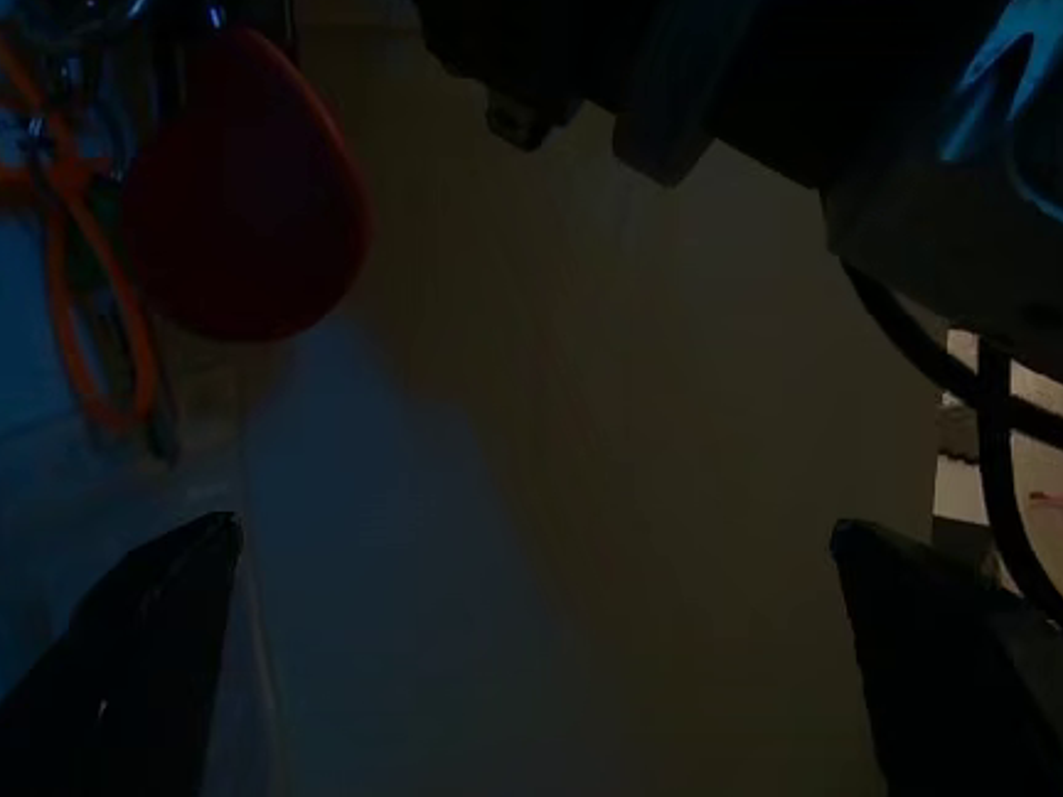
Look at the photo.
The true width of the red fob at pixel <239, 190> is 3.6 cm.
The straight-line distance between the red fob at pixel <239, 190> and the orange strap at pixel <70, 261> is 3.1 cm.
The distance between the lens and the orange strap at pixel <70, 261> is 15.7 cm.
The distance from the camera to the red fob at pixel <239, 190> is 15.1 cm.
